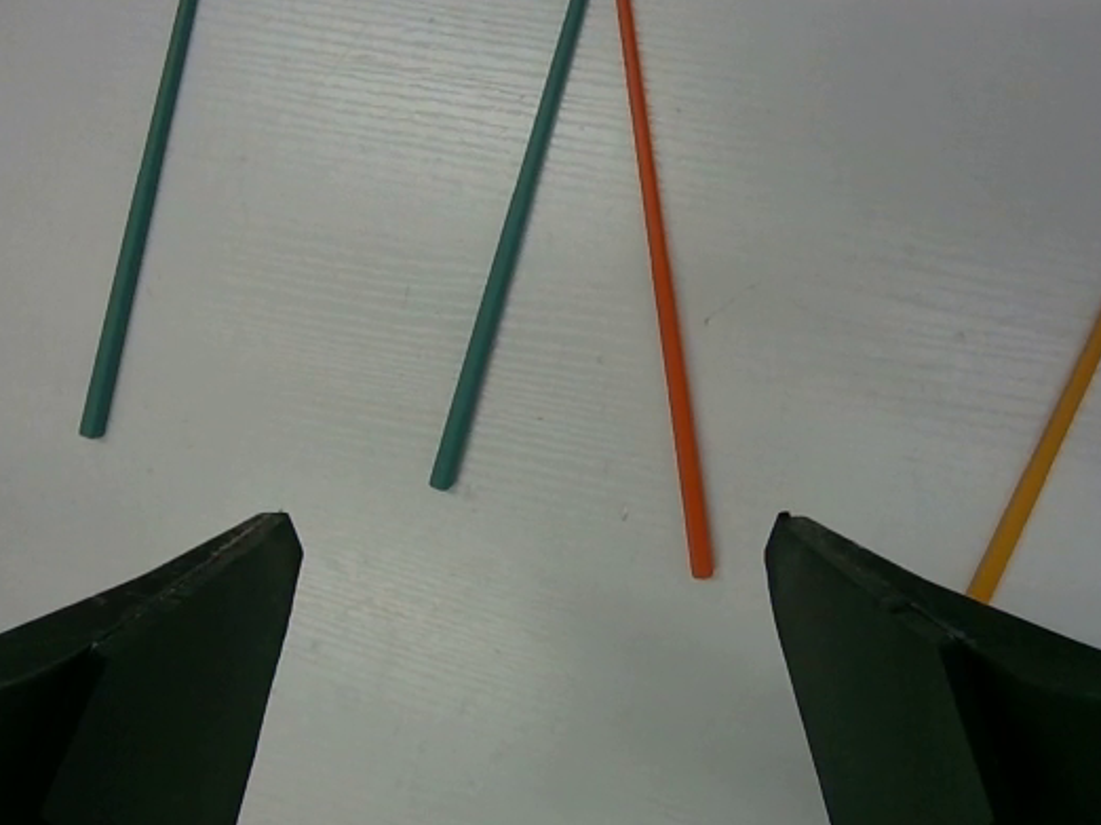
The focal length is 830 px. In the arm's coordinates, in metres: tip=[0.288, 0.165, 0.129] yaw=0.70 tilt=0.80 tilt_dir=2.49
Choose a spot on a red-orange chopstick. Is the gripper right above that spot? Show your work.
Red-orange chopstick: pixel (671, 344)
Spot straight below the gripper: (621, 449)
Gap right in the picture: about 0.016 m
Gap up in the picture: about 0.034 m
Picture right, in the arm's axes = (cos(yaw), sin(yaw)) = (cos(0.70), sin(0.70)) = (0.765, 0.644)
Picture up, in the arm's axes = (-sin(yaw), cos(yaw)) = (-0.644, 0.765)
Move = gap right * picture right + gap up * picture up = 0.016 * (0.765, 0.644) + 0.034 * (-0.644, 0.765) = (-0.010, 0.036) m
New position = tip + move = (0.288, 0.165) + (-0.010, 0.036) = (0.278, 0.201) m
Length of the move = sqrt((-0.010)^2 + 0.036^2) = 0.037 m
Lined up (within 0.02 m)? 0.037 >= 0.02, so no
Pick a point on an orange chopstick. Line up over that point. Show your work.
Orange chopstick: pixel (1009, 530)
Spot straight below the gripper: (621, 449)
Gap right in the picture: about 0.116 m
Gap up in the picture: about -0.022 m
Picture right, in the arm's axes = (cos(yaw), sin(yaw)) = (cos(0.70), sin(0.70)) = (0.765, 0.644)
Picture up, in the arm's axes = (-sin(yaw), cos(yaw)) = (-0.644, 0.765)
Move = gap right * picture right + gap up * picture up = 0.116 * (0.765, 0.644) + (-0.022) * (-0.644, 0.765) = (0.103, 0.058) m
New position = tip + move = (0.288, 0.165) + (0.103, 0.058) = (0.391, 0.223) m
Length of the move = sqrt(0.103^2 + 0.058^2) = 0.118 m
Already lined up (within 0.02 m)? 0.118 >= 0.02, so no
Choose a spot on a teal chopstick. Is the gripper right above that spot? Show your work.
Teal chopstick: pixel (150, 165)
Spot straight below the gripper: (621, 449)
Gap right in the picture: about -0.172 m
Gap up in the picture: about 0.103 m
Picture right, in the arm's axes = (cos(yaw), sin(yaw)) = (cos(0.70), sin(0.70)) = (0.765, 0.644)
Picture up, in the arm's axes = (-sin(yaw), cos(yaw)) = (-0.644, 0.765)
Move = gap right * picture right + gap up * picture up = -0.172 * (0.765, 0.644) + 0.103 * (-0.644, 0.765) = (-0.198, -0.032) m
New position = tip + move = (0.288, 0.165) + (-0.198, -0.032) = (0.090, 0.133) m
Length of the move = sqrt((-0.198)^2 + (-0.032)^2) = 0.201 m
Lined up (within 0.02 m)? 0.201 >= 0.02, so no
